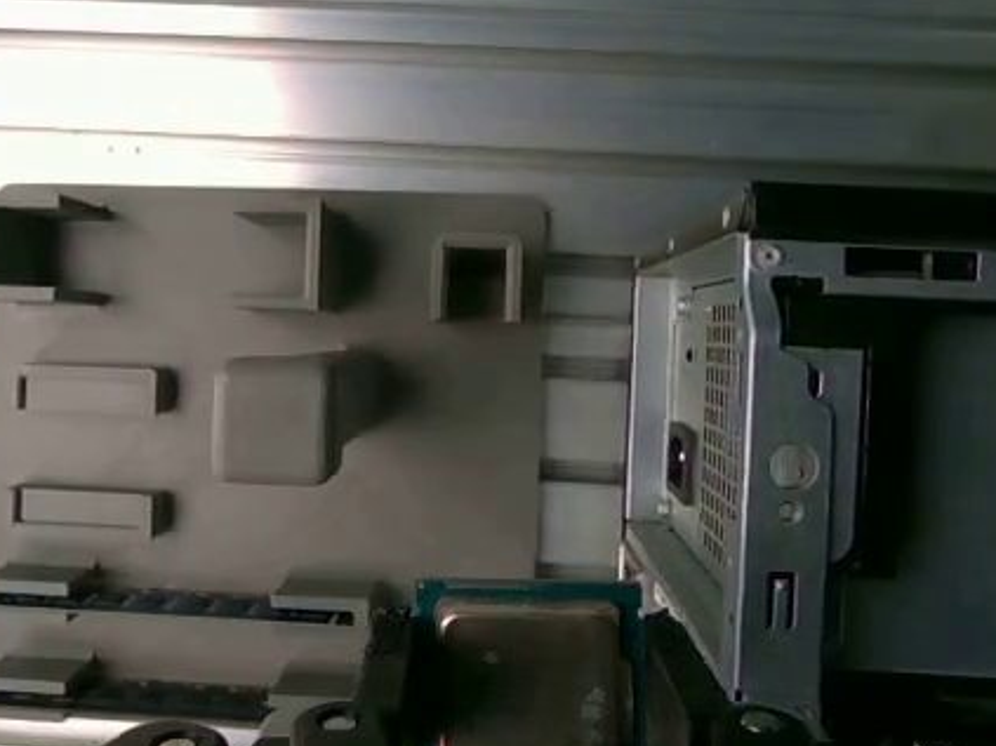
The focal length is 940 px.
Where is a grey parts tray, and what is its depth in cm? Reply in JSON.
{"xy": [262, 403], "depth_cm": 21.8}
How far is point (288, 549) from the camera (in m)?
0.36
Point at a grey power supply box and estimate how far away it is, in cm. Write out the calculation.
Location: (933, 441)
Opposite edges: (920, 194), (920, 674)
Size in pixels = 674 − 194 = 480 px
True size ≈ 10.2 cm
Depth = focal length × true size ÷ size in pixels = 940 × 10.2 ÷ 480 = 20.0 cm
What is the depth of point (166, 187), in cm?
36.6
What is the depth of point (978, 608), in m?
0.20
